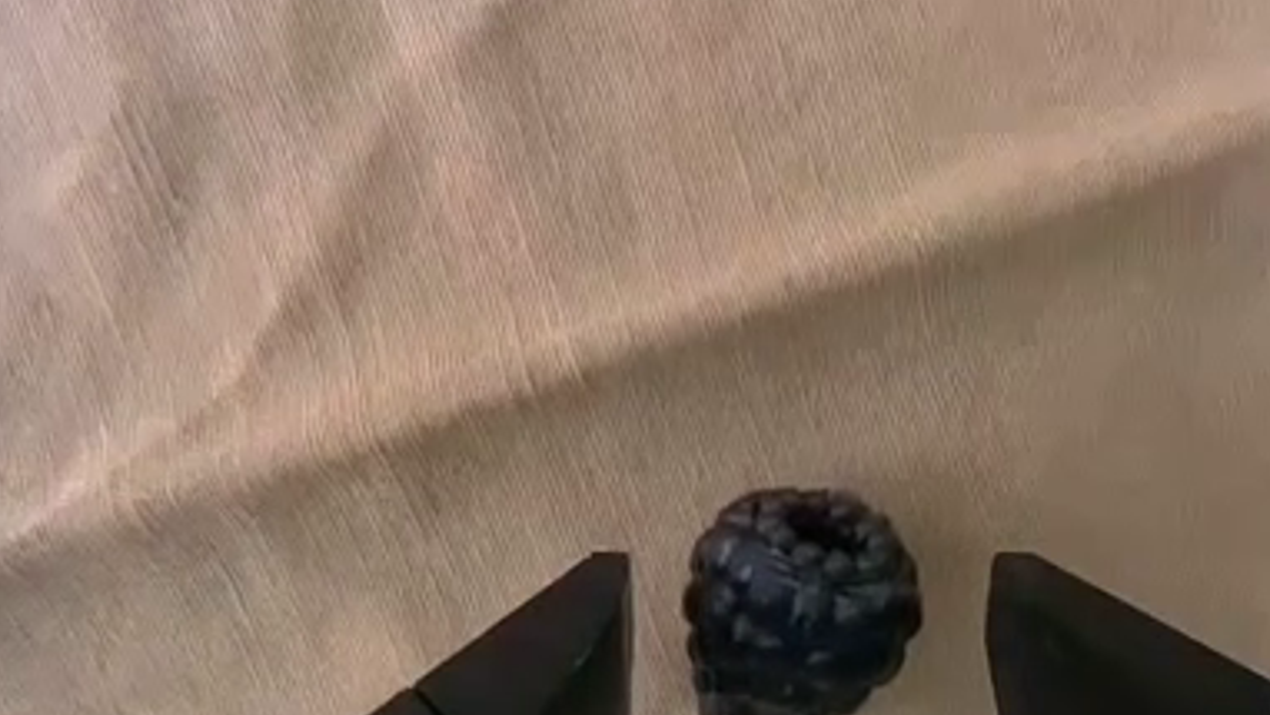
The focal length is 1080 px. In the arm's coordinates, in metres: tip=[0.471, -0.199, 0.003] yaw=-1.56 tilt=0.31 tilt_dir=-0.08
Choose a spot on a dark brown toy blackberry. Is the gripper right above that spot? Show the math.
Dark brown toy blackberry: pixel (799, 623)
Going straight down, the gripper lands at: (830, 610)
Offset right in the image ≈ -0.004 m
Offset up in the image ≈ 0.001 m
Image right, in the arm's axes = (cos(yaw), sin(yaw)) = (cos(-1.56), sin(-1.56)) = (0.011, -1.000)
Image up, in the arm's axes = (-sin(yaw), cos(yaw)) = (1.000, 0.011)
Move = offset right * image right + offset up * image up = -0.004 * (0.011, -1.000) + 0.001 * (1.000, 0.011) = (0.001, 0.004) m
New position = tip + move = (0.471, -0.199) + (0.001, 0.004) = (0.472, -0.195) m
Length of the move = sqrt(0.001^2 + 0.004^2) = 0.004 m
Lined up (within 0.02 m)? 0.004 < 0.02, so yes
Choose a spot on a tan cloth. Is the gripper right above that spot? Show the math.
Tan cloth: pixel (663, 147)
Going straight down, the gripper lands at: (830, 610)
Offset right in the image ≈ -0.016 m
Offset up in the image ≈ 0.047 m
Image right, in the arm's axes = (cos(yaw), sin(yaw)) = (cos(-1.56), sin(-1.56)) = (0.011, -1.000)
Image up, in the arm's axes = (-sin(yaw), cos(yaw)) = (1.000, 0.011)
Move = offset right * image right + offset up * image up = -0.016 * (0.011, -1.000) + 0.047 * (1.000, 0.011) = (0.047, 0.017) m
New position = tip + move = (0.471, -0.199) + (0.047, 0.017) = (0.518, -0.182) m
Length of the move = sqrt(0.047^2 + 0.017^2) = 0.050 m
Lined up (within 0.02 m)? 0.050 >= 0.02, so no
